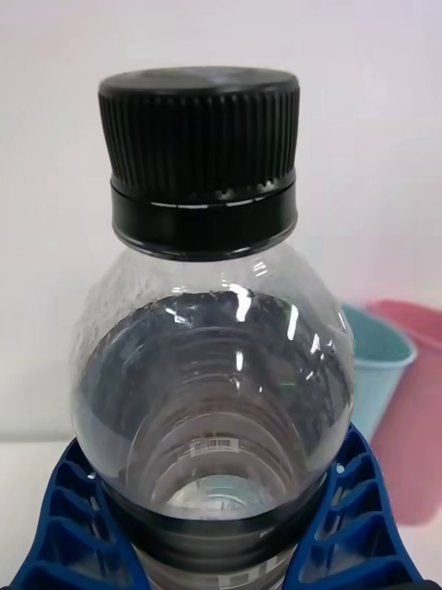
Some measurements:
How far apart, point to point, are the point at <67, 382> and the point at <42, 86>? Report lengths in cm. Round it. 29 cm
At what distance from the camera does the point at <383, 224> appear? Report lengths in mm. 438 mm
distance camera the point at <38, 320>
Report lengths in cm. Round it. 37 cm
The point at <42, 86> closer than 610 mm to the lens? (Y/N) Y
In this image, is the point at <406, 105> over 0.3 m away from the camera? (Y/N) Y
